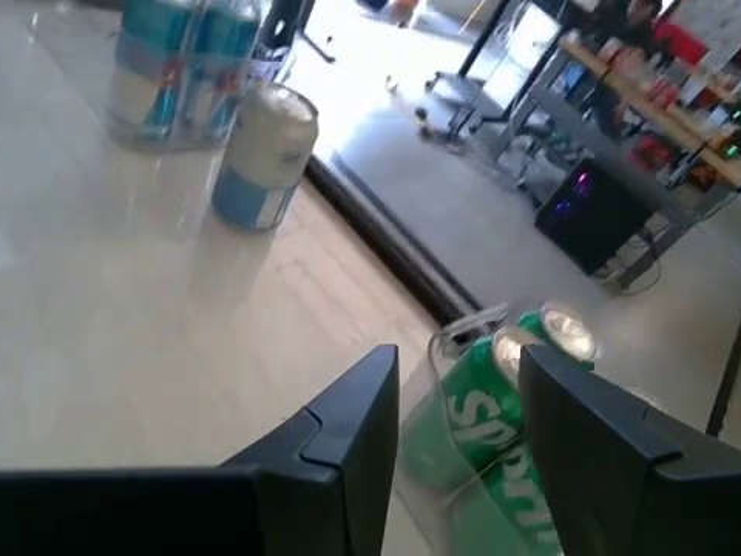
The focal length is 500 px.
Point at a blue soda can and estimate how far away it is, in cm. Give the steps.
Position in the image: (229, 61)
Endpoints: (191, 60), (243, 74)
Size in pixels = √((243 − 191)² + (74 − 60)²) = 54 px
Actual size ≈ 5.1 cm
Depth = focal length × actual size / size in pixels = 500 × 5.1 / 54 = 47.2 cm
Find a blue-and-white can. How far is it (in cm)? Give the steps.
Position in the image: (274, 136)
Endpoints: (245, 226), (289, 88)
Size in pixels = √((289 − 245)² + (226 − 88)²) = 145 px
Actual size ≈ 12.4 cm
Depth = focal length × actual size / size in pixels = 500 × 12.4 / 145 = 42.8 cm
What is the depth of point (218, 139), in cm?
52.2
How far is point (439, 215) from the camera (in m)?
2.628
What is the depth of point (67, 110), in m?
0.453
